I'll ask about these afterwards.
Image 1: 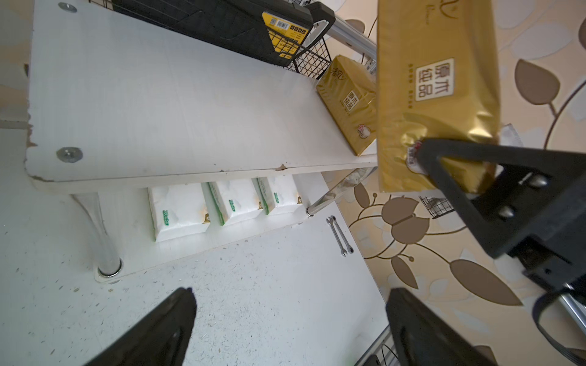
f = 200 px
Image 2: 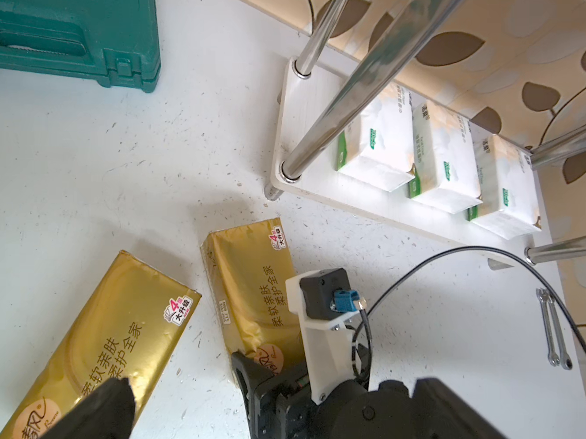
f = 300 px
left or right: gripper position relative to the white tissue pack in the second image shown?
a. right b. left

b

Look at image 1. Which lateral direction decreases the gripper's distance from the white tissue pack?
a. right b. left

b

